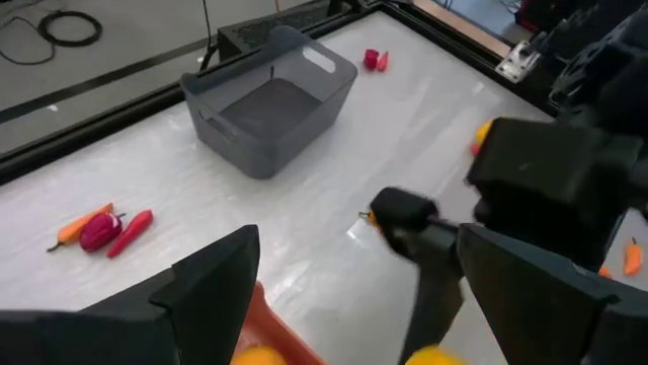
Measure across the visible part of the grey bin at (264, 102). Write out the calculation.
Real size ≈ 20.6 cm
Opposite edges: (207, 144), (320, 44)
Size in the image = √((320 − 207)² + (144 − 44)²) = 151 px
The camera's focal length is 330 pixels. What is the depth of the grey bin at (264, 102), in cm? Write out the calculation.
Distance from the camera = focal length × real size / size in the image = 330 × 20.6 / 151 = 45.0 cm
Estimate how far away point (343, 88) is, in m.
0.41
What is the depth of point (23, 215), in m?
0.32
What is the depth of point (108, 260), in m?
0.31
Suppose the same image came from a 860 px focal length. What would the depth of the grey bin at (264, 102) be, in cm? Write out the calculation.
Distance from the camera = focal length × real size / size in the image = 860 × 20.6 / 151 = 117.3 cm
